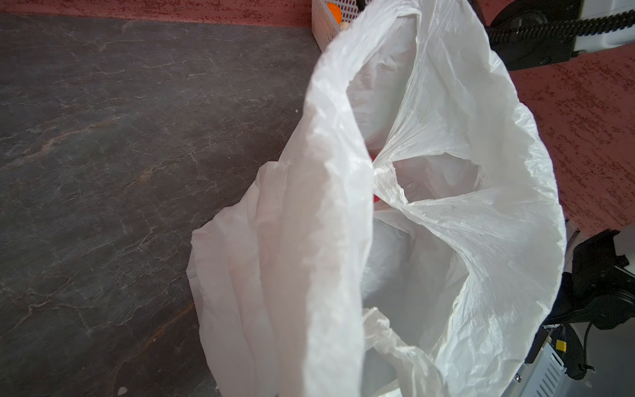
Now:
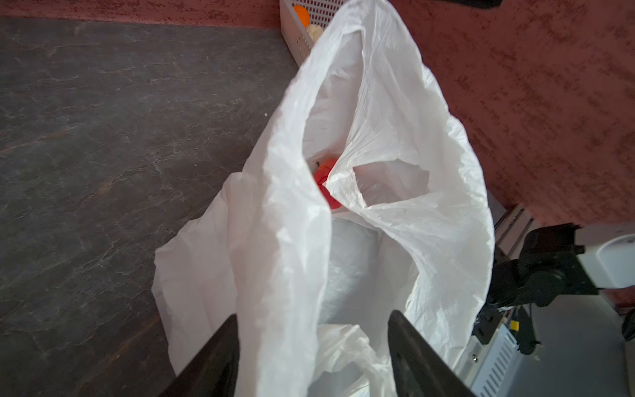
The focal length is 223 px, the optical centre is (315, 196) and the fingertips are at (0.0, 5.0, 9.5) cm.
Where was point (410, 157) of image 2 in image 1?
[460, 151]
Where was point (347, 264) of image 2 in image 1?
[377, 265]
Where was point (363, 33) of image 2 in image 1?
[419, 18]
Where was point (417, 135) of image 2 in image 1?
[471, 127]
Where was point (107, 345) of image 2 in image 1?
[145, 328]
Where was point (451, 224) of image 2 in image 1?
[511, 223]
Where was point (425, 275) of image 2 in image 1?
[475, 278]
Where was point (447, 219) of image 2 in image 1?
[506, 217]
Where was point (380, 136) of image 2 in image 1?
[427, 128]
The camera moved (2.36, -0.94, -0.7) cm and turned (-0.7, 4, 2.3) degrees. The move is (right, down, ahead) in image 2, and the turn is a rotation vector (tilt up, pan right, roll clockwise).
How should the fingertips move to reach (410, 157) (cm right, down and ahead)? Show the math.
Same point in image 1: (460, 151)
Lens distortion: small
Corrected for the turn = (460, 151) rotated by (0.7, -4, -2.3) degrees = (437, 145)
Shift in x = 437 - 410 = 27 px
Pixels from centre = 437 - 315 = 122 px
Depth = (focal length * move right - pixels from centre * move ahead) / shift = (223 * 2.36 - 122 * (-0.7)) / 27 = (526.28 - (-85.4)) / 27 = 611.68 / 27 = 22.7 cm
Right of the camera ≈ 9.6 cm
Down from the camera ≈ -3.7 cm
Offset = (right, down, depth) - fingertips = (9.6, -3.7, 22.7) - (0.0, 5.0, 9.5) = (9.6, -8.7, 13.2) cm
Between the fingers? no
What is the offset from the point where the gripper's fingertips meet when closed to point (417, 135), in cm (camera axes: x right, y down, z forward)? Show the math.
Same point in image 1: (471, 127)
Lens distortion: small
Corrected for the turn = (471, 127) rotated by (0.7, -4, -2.3) degrees = (447, 121)
Shift in x = 447 - 417 = 30 px
Pixels from centre = 447 - 315 = 132 px
Depth = (focal length * move right - pixels from centre * move ahead) / shift = (223 * 2.36 - 132 * (-0.7)) / 30 = (526.28 - (-92.4)) / 30 = 618.68 / 30 = 20.6 cm
Right of the camera ≈ 9.4 cm
Down from the camera ≈ -5.3 cm
Offset = (right, down, depth) - fingertips = (9.4, -5.3, 20.6) - (0.0, 5.0, 9.5) = (9.4, -10.3, 11.1) cm
Between the fingers? no
